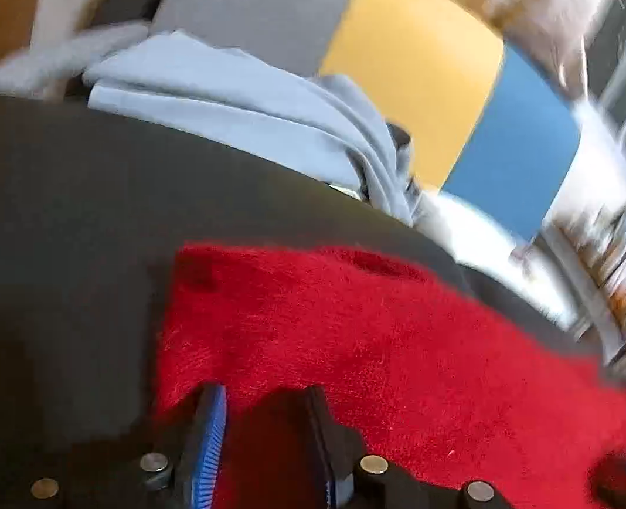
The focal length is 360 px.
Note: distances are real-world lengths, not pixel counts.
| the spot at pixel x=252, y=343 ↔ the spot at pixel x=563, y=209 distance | 1546 mm |
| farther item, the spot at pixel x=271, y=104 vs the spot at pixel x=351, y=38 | The spot at pixel x=351, y=38 |
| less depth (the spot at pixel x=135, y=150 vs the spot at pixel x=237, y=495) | The spot at pixel x=237, y=495 |
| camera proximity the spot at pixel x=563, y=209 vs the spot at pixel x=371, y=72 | The spot at pixel x=371, y=72 |
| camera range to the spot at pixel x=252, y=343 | 133 mm |
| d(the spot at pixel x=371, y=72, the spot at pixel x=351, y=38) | 86 mm |
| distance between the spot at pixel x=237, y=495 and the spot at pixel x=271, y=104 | 522 mm |
